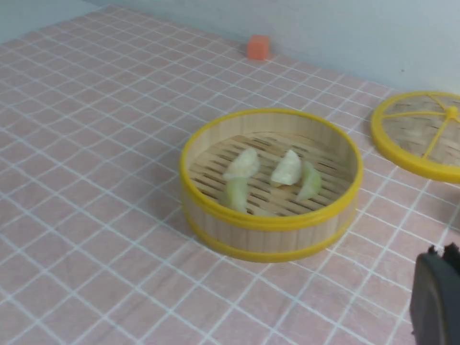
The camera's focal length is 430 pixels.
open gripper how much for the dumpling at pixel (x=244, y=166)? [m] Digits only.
0.029
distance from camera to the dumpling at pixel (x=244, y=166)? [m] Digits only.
0.524
